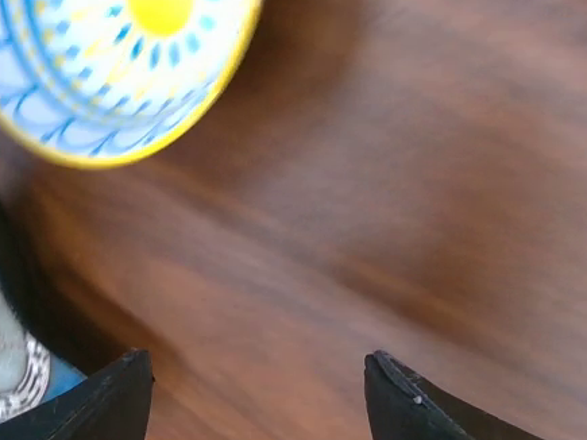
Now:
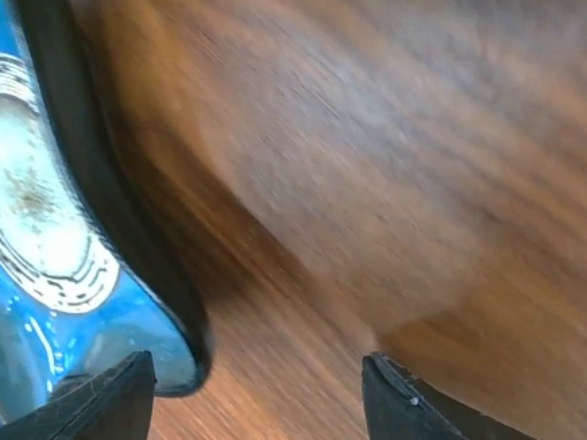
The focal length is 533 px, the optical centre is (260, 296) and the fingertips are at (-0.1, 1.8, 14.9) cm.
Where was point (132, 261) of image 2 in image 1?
[58, 352]
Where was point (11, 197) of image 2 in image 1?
out of view
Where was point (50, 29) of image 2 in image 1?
out of view
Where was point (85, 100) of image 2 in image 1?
[18, 262]
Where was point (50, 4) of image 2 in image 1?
out of view
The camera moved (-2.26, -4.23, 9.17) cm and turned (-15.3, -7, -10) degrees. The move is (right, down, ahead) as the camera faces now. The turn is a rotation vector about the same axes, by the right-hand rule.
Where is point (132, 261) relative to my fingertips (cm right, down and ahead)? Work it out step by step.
Same point in image 1: (58, 352)
Lens distortion: small
With the camera's turn undone = (58, 352) rotated by (15.3, 7, 10) degrees = (133, 180)
Shift in y = 180 - 261 = -81 px
Pixels from centre = 180 - 296 = -116 px
Depth = (focal length * move down - pixels from centre * move ahead) / shift = (533 * (-4.23) - (-116) * 9.17) / (-81) = (-2254.59 - (-1063.72)) / (-81) = -1190.87 / (-81) = 14.7 cm
Right of the camera = (x - centre x) * depth / focal length = (132 - 260) * 14.7 / 533 = -3.5 cm
Down from the camera = (y - centre y) * depth / focal length = (261 - 296) * 14.7 / 533 = -1.0 cm
From the fingertips = (right, down, depth) - fingertips = (-3.5, -1.0, 14.7) - (-0.1, 1.8, 14.9) = (-3.4, -2.8, -0.2) cm
Would the fingertips close on that exact spot? no
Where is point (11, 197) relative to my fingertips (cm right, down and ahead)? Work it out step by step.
Same point in image 1: out of view, so can't triangulate
Estimated depth ≈ 21.7 cm
Right of the camera = (x - centre x) * depth / focal length = (11 - 260) * 21.7 / 533 = -10.1 cm
Down from the camera = (y - centre y) * depth / focal length = (197 - 296) * 21.7 / 533 = -4.0 cm
From the fingertips = (right, down, depth) - fingertips = (-10.1, -4.0, 21.7) - (-0.1, 1.8, 14.9) = (-10.0, -5.8, 6.8) cm
Would the fingertips close on that exact spot? no
